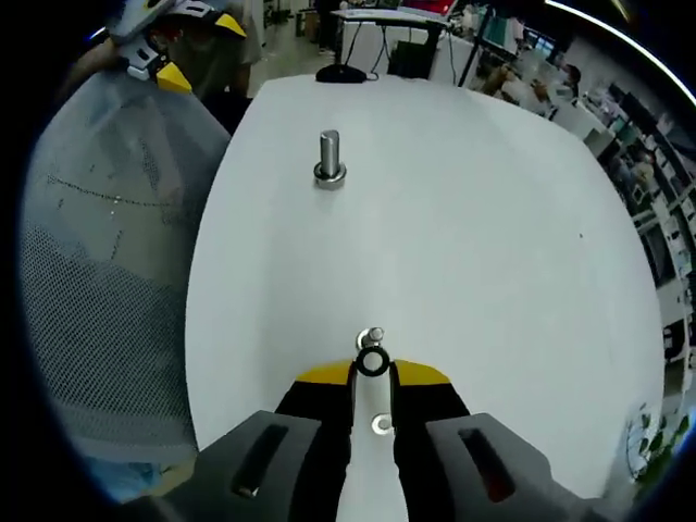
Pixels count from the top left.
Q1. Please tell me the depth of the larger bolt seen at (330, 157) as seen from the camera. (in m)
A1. about 0.222 m

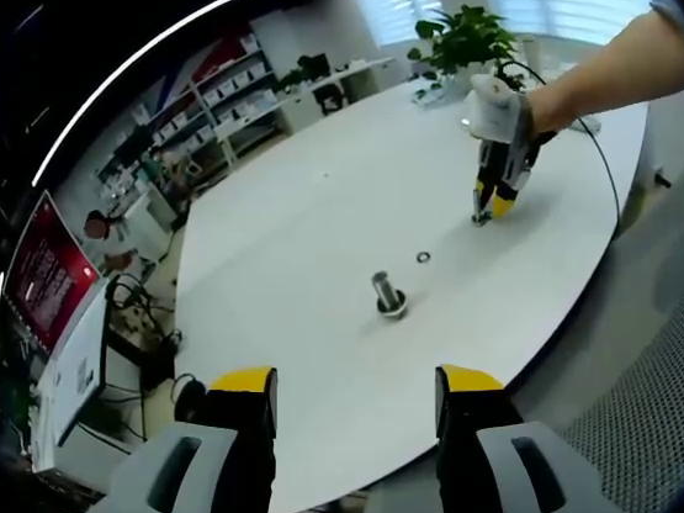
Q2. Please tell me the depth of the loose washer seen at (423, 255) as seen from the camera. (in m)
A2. about 0.363 m

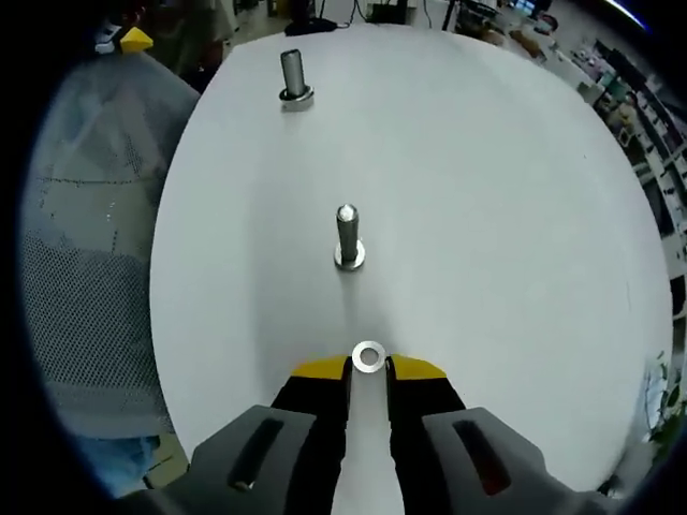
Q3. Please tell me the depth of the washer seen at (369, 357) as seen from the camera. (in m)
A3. about 0.136 m

